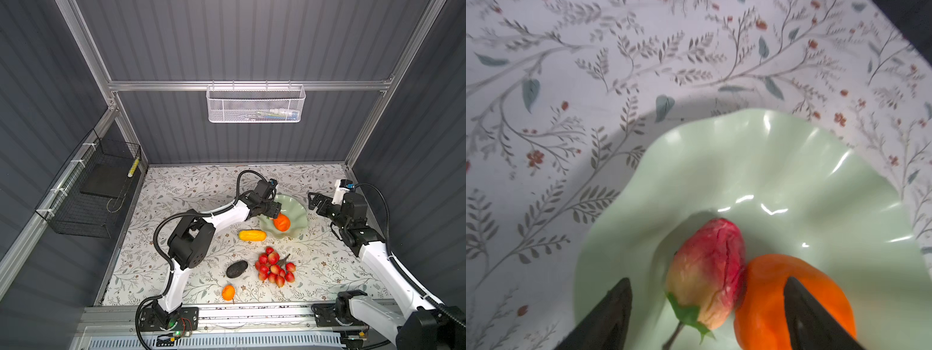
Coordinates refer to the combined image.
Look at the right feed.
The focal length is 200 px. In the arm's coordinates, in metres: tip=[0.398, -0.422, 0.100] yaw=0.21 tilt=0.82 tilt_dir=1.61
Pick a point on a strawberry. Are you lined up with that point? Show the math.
Strawberry: pixel (708, 261)
Spot straight below the gripper: (695, 279)
Offset right in the picture ≈ 0.008 m
Offset up in the picture ≈ 0.010 m
Picture right, in the arm's axes = (cos(yaw), sin(yaw)) = (cos(0.21), sin(0.21)) = (0.978, 0.208)
Picture up, in the arm's axes = (-sin(yaw), cos(yaw)) = (-0.208, 0.978)
Move = offset right × picture right + offset up × picture up = 0.008 × (0.978, 0.208) + 0.010 × (-0.208, 0.978) = (0.006, 0.011) m
New position = tip + move = (0.398, -0.422) + (0.006, 0.011) = (0.404, -0.411) m
Distance to move = √(0.006² + 0.011²) = 0.013 m
Lined up (within 0.02 m)? 0.013 < 0.02, so yes
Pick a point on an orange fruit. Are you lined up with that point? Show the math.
Orange fruit: pixel (762, 292)
Spot straight below the gripper: (695, 279)
Offset right in the picture ≈ 0.039 m
Offset up in the picture ≈ -0.006 m
Picture right, in the arm's axes = (cos(yaw), sin(yaw)) = (cos(0.21), sin(0.21)) = (0.978, 0.208)
Picture up, in the arm's axes = (-sin(yaw), cos(yaw)) = (-0.208, 0.978)
Move = offset right × picture right + offset up × picture up = 0.039 × (0.978, 0.208) + (-0.006) × (-0.208, 0.978) = (0.039, 0.002) m
New position = tip + move = (0.398, -0.422) + (0.039, 0.002) = (0.437, -0.420) m
Distance to move = √(0.039² + 0.002²) = 0.039 m
Lined up (within 0.02 m)? 0.039 ≥ 0.02, so no
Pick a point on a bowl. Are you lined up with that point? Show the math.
Bowl: pixel (762, 167)
Spot straight below the gripper: (695, 279)
Offset right in the picture ≈ 0.056 m
Offset up in the picture ≈ 0.078 m
Picture right, in the arm's axes = (cos(yaw), sin(yaw)) = (cos(0.21), sin(0.21)) = (0.978, 0.208)
Picture up, in the arm's axes = (-sin(yaw), cos(yaw)) = (-0.208, 0.978)
Move = offset right × picture right + offset up × picture up = 0.056 × (0.978, 0.208) + 0.078 × (-0.208, 0.978) = (0.039, 0.088) m
New position = tip + move = (0.398, -0.422) + (0.039, 0.088) = (0.437, -0.334) m
Distance to move = √(0.039² + 0.088²) = 0.096 m
Lined up (within 0.02 m)? 0.096 ≥ 0.02, so no
